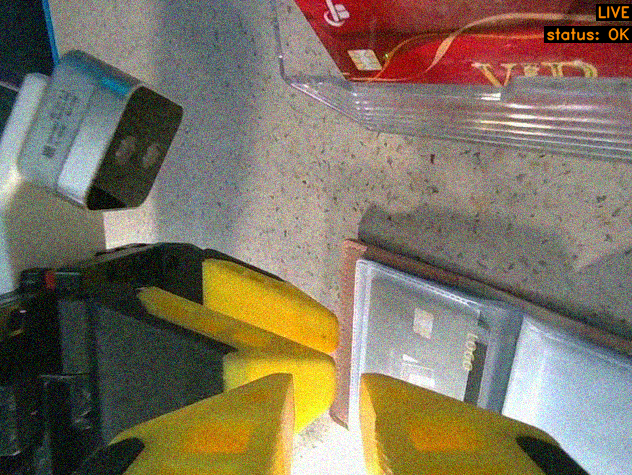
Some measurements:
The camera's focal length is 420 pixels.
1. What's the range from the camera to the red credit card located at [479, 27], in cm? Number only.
9.8
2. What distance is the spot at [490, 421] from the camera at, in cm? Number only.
6.6
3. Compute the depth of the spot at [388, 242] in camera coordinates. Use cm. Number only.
18.0
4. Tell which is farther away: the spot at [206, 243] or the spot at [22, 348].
spot at [206, 243]
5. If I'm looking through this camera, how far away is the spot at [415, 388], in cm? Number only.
7.9
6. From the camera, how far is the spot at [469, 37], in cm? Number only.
10.2
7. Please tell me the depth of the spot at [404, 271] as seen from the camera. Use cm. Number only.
16.8
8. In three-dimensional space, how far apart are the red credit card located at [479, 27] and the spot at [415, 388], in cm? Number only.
8.4
